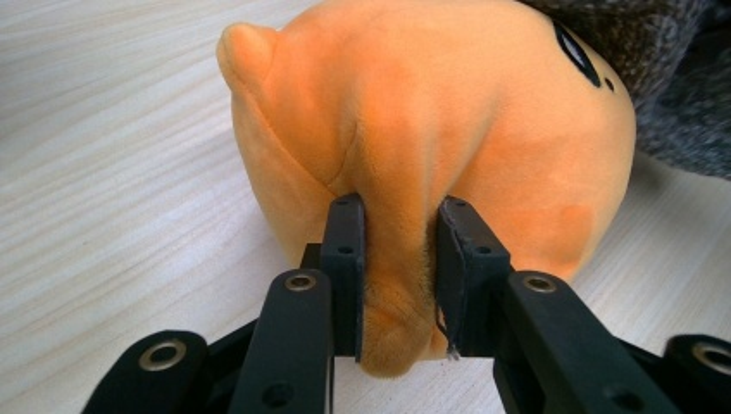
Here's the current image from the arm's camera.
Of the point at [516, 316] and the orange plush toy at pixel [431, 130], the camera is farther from the orange plush toy at pixel [431, 130].
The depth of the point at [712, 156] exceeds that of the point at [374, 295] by 8 cm.
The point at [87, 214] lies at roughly 16 cm from the camera.
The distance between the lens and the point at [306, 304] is 6 cm.
